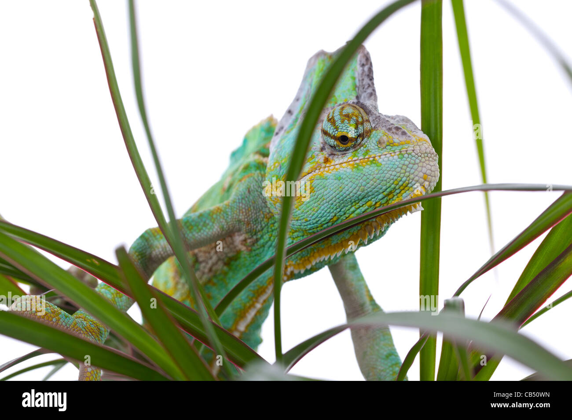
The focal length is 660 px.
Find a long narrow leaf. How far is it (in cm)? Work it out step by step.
Location: (162, 323)
Opposite edges: (115, 251), (200, 379)
Size in the image = √((200 - 115)² + (379 - 251)²) = 154 px
Physical size ≈ 3.7 cm
Depth = focal length · physical size / size in the image = 660 · 3.7 / 154 = 15.9 cm
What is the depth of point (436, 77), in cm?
21.0
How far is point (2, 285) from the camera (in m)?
0.228
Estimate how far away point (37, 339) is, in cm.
16.3
